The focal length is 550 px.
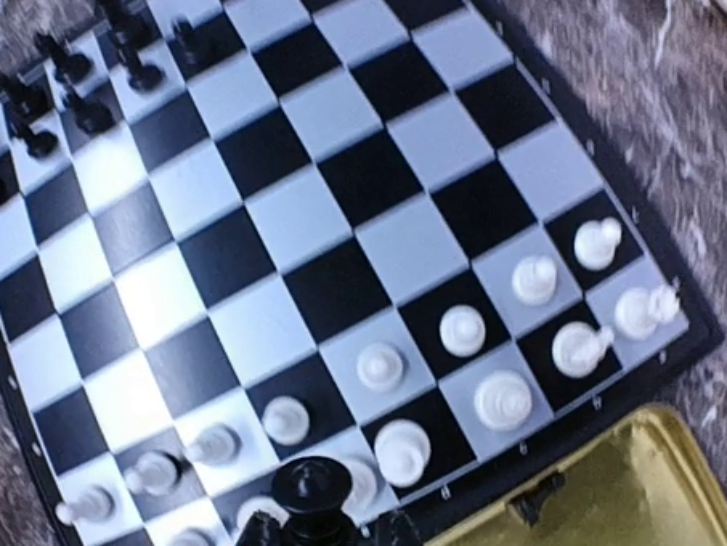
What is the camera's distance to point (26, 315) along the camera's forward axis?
0.688 ft

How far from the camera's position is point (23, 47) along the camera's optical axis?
26.1 cm

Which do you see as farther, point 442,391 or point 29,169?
point 29,169

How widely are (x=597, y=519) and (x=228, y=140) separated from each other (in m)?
0.21

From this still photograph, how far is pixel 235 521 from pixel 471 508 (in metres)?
0.09

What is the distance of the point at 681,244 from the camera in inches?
8.21

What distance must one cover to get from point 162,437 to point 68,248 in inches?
3.60

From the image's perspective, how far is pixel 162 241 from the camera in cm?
21.0

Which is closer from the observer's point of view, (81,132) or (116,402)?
(116,402)

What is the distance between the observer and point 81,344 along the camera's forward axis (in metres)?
0.20

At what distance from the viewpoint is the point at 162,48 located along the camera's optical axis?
0.23 metres

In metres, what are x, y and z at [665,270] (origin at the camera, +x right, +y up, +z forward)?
(0.117, 0.000, 0.191)

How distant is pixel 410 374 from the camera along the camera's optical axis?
19.2 centimetres

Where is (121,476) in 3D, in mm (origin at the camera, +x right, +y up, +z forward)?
(-94, -81, 193)

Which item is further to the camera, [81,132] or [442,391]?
[81,132]

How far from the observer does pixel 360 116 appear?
213mm

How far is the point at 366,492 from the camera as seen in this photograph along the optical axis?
182mm

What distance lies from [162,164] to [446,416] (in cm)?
15.1

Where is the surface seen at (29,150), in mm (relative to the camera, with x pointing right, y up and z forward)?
(-154, 57, 218)

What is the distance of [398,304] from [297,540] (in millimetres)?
123

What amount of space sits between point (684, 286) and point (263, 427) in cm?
16.8
